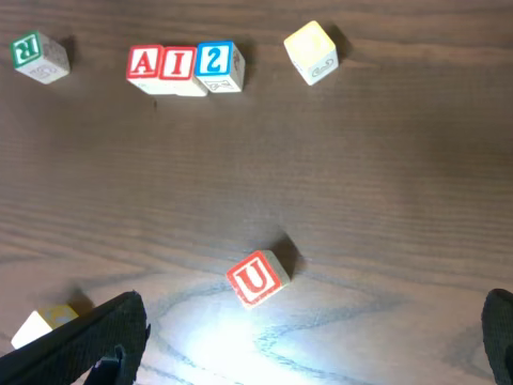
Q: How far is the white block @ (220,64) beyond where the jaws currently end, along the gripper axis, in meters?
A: Approx. 0.214 m
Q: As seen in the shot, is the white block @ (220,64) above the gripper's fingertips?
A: Yes
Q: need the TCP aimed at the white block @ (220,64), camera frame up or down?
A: Up
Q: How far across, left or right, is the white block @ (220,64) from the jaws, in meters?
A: Left: 0.070 m
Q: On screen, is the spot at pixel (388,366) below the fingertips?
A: Yes
